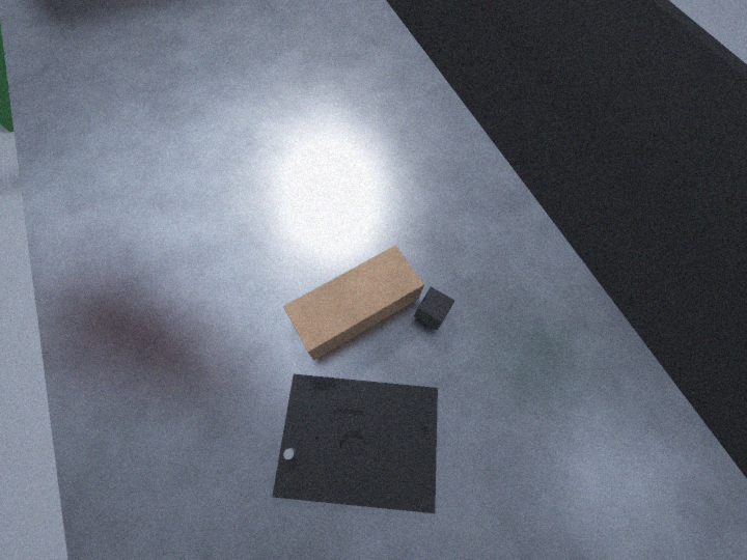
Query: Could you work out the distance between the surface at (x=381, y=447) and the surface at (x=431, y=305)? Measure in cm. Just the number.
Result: 18
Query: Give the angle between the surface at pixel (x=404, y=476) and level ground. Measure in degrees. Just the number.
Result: 0
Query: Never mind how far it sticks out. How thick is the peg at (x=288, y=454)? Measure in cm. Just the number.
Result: 1
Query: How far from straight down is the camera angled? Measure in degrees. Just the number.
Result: 23
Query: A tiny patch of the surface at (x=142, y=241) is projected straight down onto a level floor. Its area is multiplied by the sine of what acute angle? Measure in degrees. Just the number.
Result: 90
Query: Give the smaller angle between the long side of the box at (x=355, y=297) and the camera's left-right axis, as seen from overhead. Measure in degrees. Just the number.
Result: 32
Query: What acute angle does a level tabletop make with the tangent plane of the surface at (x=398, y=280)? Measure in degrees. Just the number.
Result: 0
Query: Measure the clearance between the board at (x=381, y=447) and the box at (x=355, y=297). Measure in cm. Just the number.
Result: 2
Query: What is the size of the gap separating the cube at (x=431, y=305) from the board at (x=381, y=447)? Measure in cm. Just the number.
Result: 7
